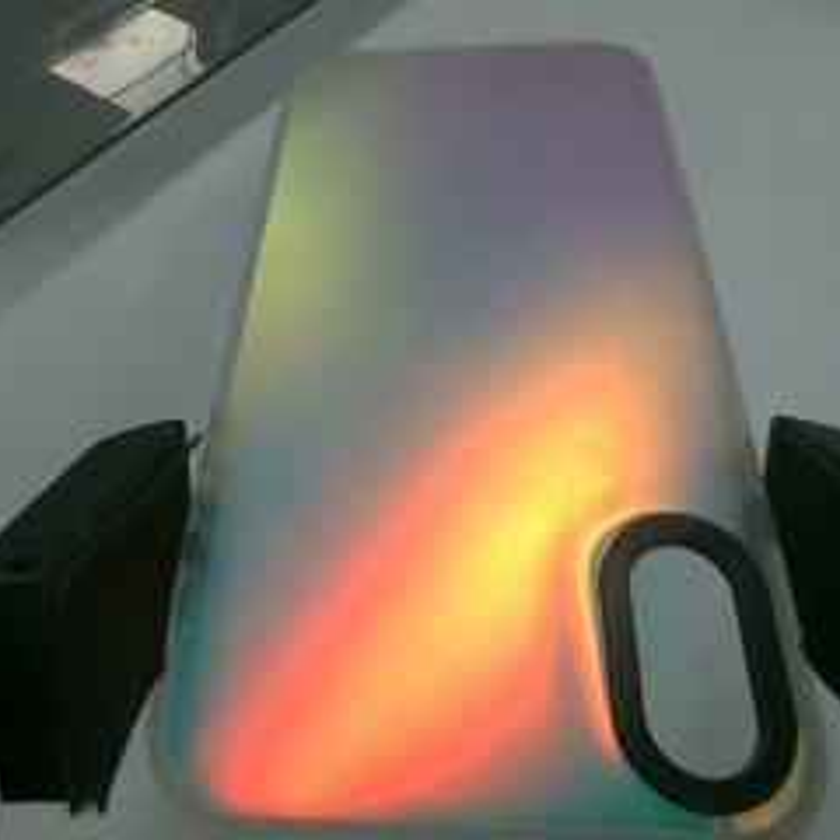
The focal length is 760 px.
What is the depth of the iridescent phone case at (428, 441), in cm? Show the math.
Actual size ≈ 6.3 cm
Edge pixels: (211, 441), (747, 441)
Size in pixels = 747 - 211 = 536 px
Distance from the camera = focal length · actual size / size in pixels = 760 · 6.3 / 536 = 8.9 cm
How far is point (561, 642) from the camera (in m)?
0.08
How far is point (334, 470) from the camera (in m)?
0.09
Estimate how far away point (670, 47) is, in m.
0.23
